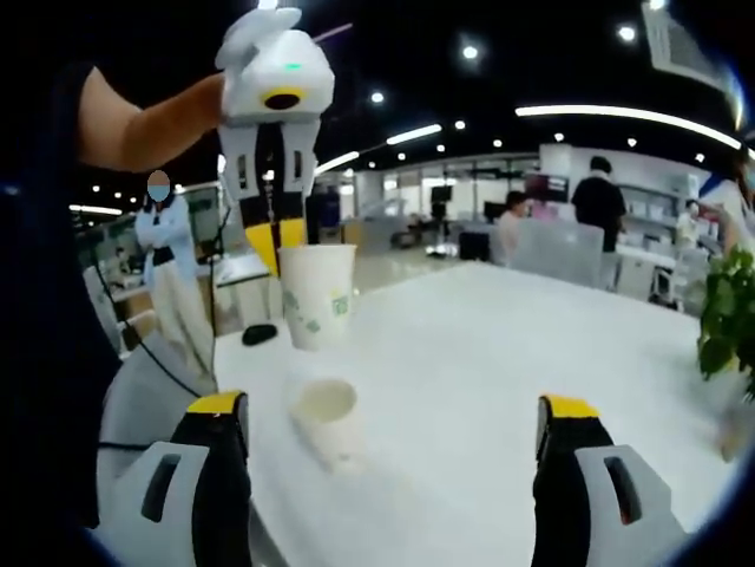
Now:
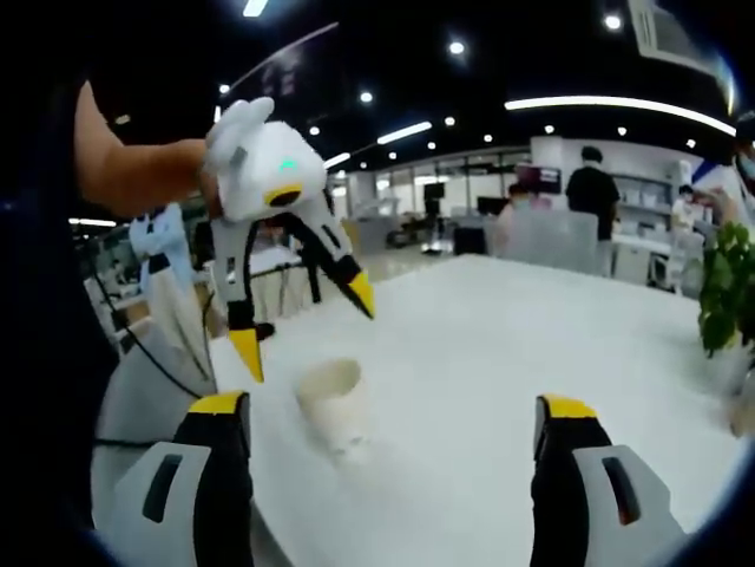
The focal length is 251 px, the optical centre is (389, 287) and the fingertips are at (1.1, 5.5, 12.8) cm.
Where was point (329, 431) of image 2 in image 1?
[326, 443]
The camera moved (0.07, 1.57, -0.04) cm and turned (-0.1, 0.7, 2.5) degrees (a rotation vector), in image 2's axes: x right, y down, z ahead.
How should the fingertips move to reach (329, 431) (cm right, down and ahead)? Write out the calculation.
Same point in image 1: (326, 443)
Lens distortion: too large to triangulate
Estimated depth ≈ 21.0 cm
Right of the camera ≈ -5.8 cm
Down from the camera ≈ 14.1 cm
From the fingertips = (right, down, depth) − fingertips = (-5.8, 14.1, 21.0) − (1.1, 5.5, 12.8) = (-6.9, 8.6, 8.2) cm
Between the fingers? no
